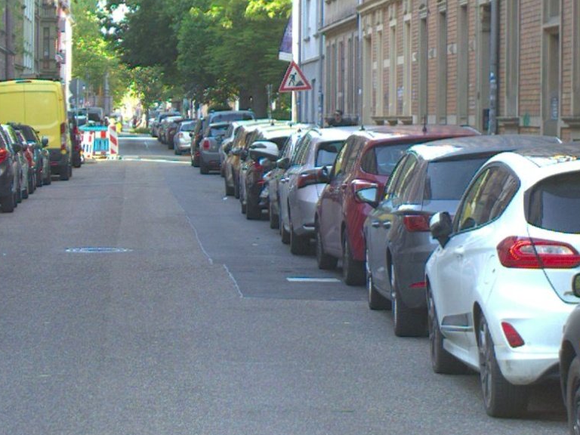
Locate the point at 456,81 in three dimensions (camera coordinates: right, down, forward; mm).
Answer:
(3189, -2595, 49703)

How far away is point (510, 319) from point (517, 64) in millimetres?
27064

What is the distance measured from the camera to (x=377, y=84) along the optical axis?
220 feet

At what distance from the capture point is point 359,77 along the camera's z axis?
7382cm

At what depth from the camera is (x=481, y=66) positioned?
46.0 metres

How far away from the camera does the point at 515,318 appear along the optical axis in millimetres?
13904

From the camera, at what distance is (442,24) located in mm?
52143

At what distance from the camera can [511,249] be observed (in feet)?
46.6

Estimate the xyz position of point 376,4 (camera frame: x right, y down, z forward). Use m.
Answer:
(2.26, -5.56, 67.89)

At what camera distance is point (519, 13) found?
4080 centimetres

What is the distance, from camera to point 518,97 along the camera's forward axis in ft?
134

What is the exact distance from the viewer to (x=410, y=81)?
58066 mm

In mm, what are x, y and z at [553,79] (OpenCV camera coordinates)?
(3812, -1981, 37546)
